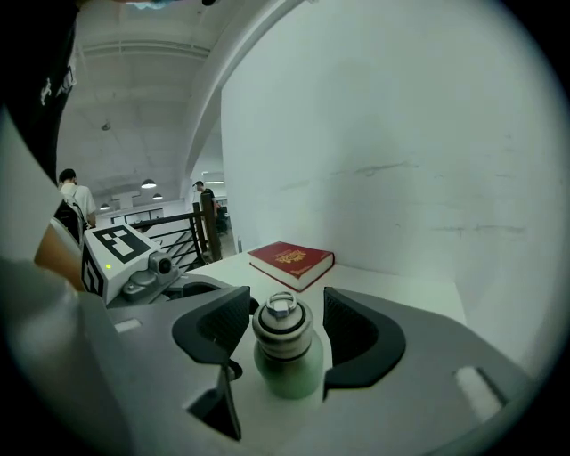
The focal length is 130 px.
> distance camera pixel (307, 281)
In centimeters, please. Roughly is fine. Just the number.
33
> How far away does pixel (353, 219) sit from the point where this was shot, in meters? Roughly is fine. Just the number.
0.36
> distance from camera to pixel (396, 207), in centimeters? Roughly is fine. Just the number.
27
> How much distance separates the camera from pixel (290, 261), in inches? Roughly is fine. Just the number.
16
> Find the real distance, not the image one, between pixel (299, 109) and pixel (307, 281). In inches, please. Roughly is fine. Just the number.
23
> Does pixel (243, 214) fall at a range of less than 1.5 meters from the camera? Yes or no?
yes
